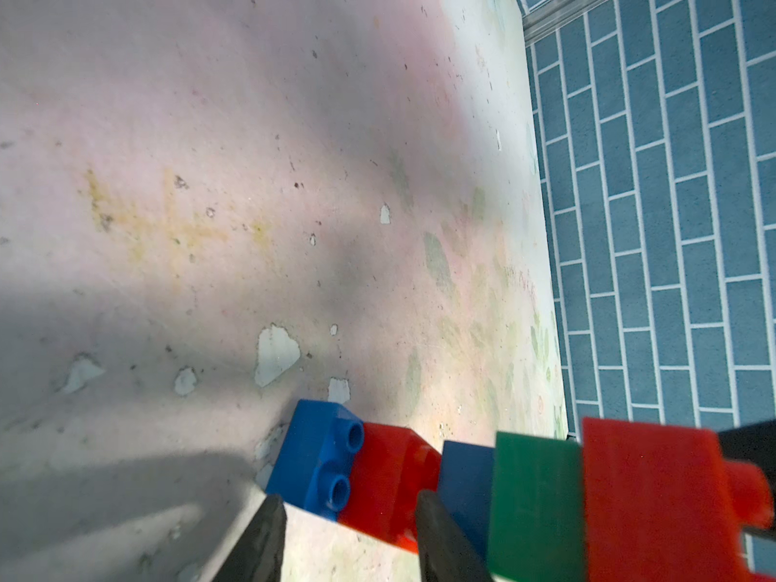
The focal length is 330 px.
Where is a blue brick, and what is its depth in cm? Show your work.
Location: (321, 445)
Edge pixels: (283, 442), (351, 468)
Apparent size = sqrt((351 - 283)^2 + (468 - 442)^2) = 73 px
Actual size: about 2.4 cm
Distance = focal length * actual size / apparent size = 330 * 2.4 / 73 = 10.8 cm
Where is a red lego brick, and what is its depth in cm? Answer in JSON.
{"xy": [396, 465], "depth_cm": 10.1}
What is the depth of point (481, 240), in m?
0.281
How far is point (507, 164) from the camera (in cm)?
38.0
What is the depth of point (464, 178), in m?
0.261
